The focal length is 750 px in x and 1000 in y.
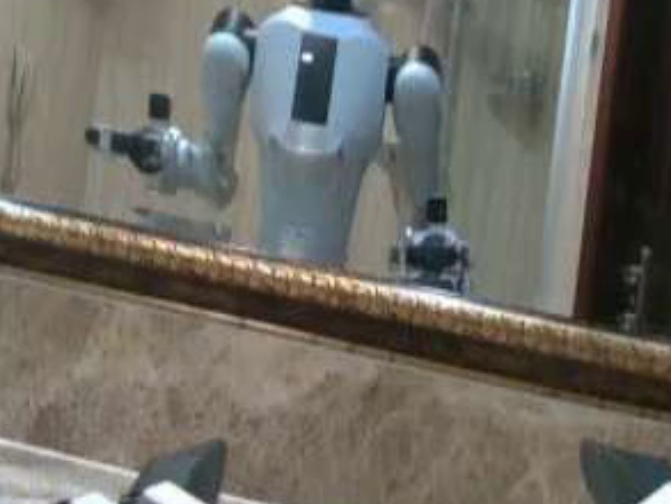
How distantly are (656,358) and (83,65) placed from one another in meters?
2.648

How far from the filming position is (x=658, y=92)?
5.345 ft

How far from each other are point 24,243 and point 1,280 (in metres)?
0.039

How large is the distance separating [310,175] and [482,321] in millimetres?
845

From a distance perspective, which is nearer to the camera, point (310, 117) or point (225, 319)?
point (225, 319)

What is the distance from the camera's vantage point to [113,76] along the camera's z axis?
2943 millimetres

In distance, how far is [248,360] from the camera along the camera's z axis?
719 mm

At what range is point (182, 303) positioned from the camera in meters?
0.727

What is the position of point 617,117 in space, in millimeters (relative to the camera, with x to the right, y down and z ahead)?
(633, -226, 1656)

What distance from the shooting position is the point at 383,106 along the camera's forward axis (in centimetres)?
149.2

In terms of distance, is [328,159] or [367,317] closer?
[367,317]

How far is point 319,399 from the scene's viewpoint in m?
0.710

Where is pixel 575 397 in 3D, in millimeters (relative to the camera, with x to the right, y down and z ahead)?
(218, 99, 676)

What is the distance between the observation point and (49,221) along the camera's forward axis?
2.320 ft

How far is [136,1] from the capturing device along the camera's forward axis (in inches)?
115.85

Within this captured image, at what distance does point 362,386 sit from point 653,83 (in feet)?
3.987

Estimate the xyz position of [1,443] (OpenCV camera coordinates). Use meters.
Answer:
(-0.325, 0.139, 0.744)

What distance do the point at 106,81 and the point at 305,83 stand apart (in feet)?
5.641

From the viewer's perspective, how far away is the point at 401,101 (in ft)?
4.846

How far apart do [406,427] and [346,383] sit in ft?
0.207
